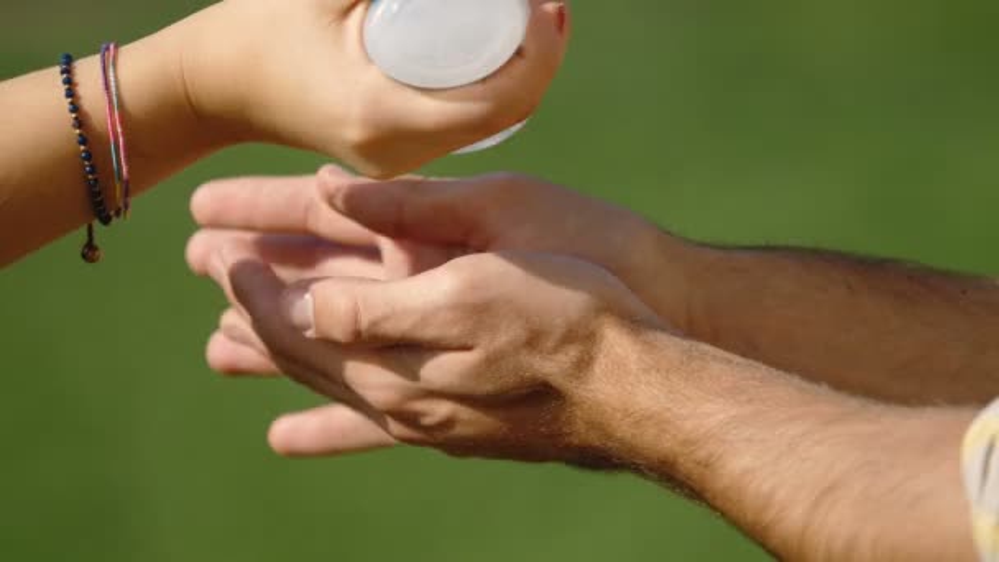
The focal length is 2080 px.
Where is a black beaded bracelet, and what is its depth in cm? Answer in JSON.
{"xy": [87, 161], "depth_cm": 71.5}
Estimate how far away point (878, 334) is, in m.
0.868
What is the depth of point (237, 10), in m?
0.696
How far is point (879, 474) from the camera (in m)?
0.646
